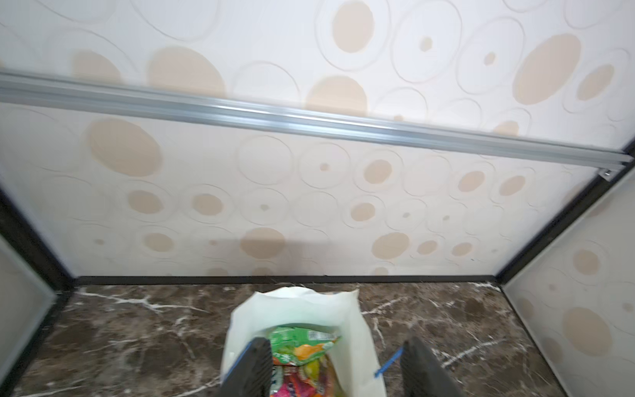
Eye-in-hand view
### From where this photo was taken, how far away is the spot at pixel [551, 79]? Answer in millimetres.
417 mm

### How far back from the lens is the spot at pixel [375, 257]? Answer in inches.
28.1 in

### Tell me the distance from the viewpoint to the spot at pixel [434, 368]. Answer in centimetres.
7.3 cm

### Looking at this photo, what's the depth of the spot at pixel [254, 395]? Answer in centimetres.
7.7 cm

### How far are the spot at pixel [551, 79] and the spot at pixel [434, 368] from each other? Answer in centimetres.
55.6 cm

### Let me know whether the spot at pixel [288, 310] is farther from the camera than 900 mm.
No

